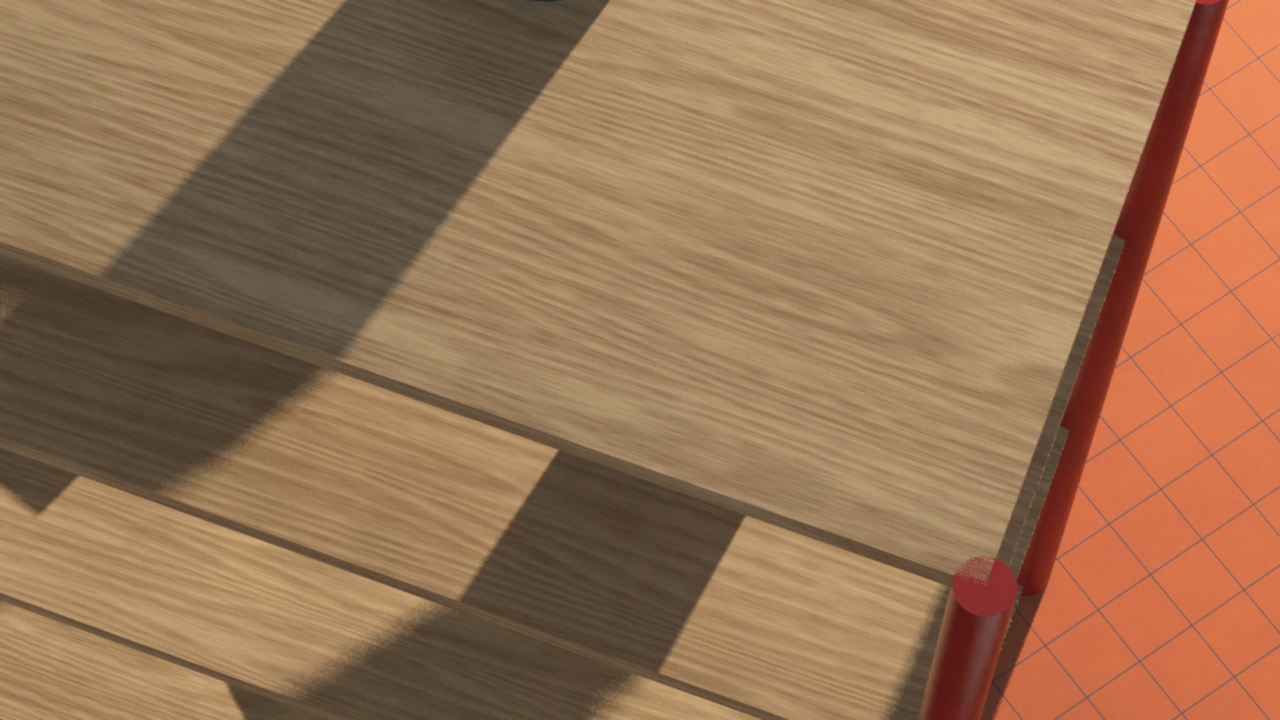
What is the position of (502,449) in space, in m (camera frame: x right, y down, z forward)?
(-0.053, 0.035, 1.480)

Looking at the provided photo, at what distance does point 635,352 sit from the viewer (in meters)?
1.29

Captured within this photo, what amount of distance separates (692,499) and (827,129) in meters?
0.20

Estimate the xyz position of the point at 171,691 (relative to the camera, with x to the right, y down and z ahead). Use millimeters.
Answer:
(-225, 159, 1827)

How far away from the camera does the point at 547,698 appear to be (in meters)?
1.63

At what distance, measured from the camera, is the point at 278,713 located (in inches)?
71.79

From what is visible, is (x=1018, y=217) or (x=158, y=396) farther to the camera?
(x=158, y=396)

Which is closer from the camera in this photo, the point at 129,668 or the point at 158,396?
the point at 158,396

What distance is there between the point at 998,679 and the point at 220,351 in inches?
20.26

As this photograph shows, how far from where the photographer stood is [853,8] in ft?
4.44

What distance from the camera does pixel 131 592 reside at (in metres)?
1.65

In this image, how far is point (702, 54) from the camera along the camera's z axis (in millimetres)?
1344

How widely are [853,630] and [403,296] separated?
25.3 cm

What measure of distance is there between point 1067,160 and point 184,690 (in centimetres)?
66.0

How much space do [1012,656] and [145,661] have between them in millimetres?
420

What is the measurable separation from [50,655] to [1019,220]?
68.9 cm

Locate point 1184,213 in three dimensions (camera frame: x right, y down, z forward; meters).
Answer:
(0.280, -0.075, 1.960)

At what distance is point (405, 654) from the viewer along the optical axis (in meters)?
1.64

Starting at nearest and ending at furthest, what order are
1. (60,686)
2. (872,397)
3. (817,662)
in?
(872,397), (817,662), (60,686)

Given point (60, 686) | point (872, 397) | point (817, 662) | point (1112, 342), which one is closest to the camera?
point (872, 397)

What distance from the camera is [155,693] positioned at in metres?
1.83

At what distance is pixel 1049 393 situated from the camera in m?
1.29
